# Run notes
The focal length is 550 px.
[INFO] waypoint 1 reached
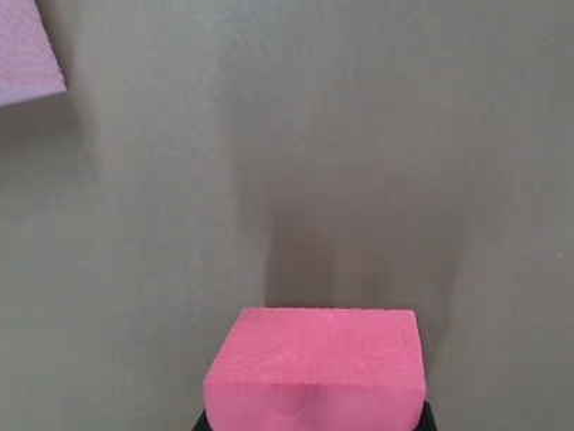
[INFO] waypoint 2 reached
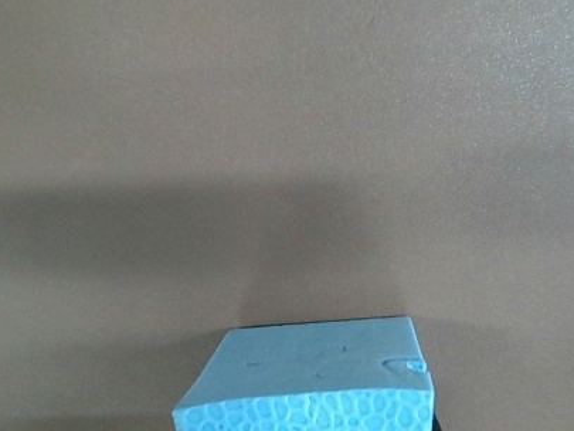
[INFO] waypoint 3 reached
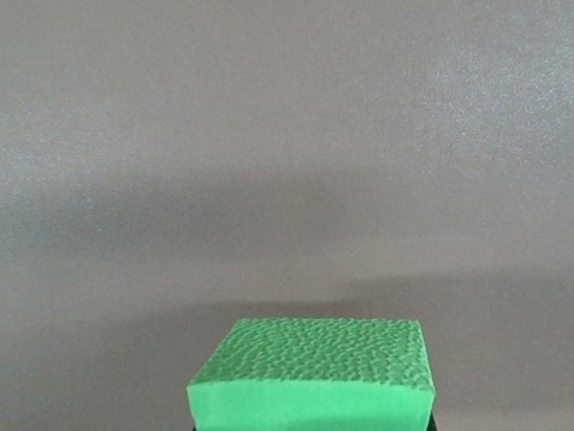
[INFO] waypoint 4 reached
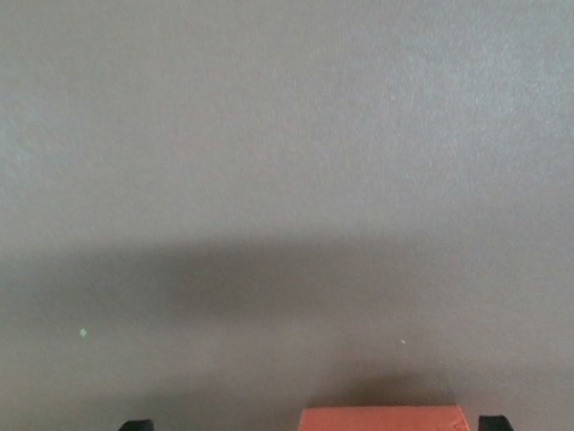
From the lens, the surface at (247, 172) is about 210 mm away.
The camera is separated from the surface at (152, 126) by 214 mm.
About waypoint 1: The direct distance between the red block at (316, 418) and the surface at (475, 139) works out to 115 mm.
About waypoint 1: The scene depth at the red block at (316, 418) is 136 mm.
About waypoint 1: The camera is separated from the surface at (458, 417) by 215 mm.
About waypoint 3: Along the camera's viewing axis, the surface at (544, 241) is 222 mm out.
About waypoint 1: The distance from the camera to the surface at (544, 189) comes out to 194 mm.
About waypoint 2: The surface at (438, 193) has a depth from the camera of 168 mm.
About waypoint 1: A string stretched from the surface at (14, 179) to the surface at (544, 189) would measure 194 mm.
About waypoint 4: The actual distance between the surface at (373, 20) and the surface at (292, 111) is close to 44 mm.
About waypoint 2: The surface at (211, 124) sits 177 mm from the camera.
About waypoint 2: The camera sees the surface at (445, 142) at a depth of 166 mm.
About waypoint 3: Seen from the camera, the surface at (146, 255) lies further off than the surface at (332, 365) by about 108 mm.
